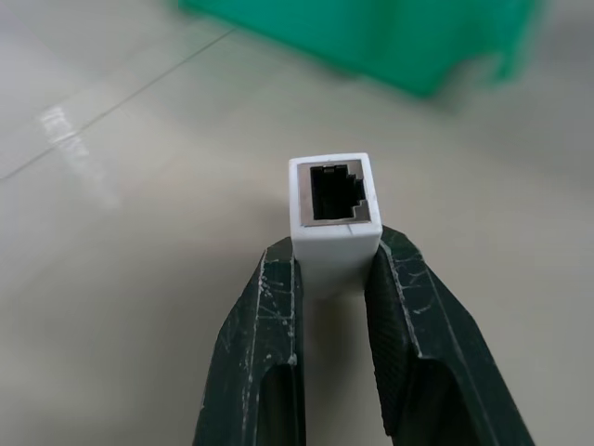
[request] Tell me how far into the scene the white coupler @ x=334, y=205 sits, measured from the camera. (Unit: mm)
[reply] 87mm
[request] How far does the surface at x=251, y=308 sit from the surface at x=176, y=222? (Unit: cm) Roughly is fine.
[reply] 6cm
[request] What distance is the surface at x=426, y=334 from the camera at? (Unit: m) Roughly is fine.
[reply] 0.06m
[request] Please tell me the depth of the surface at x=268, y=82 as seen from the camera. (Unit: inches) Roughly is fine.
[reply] 6in
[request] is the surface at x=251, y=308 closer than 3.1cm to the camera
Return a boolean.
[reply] False
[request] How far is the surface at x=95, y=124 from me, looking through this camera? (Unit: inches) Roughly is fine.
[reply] 6in
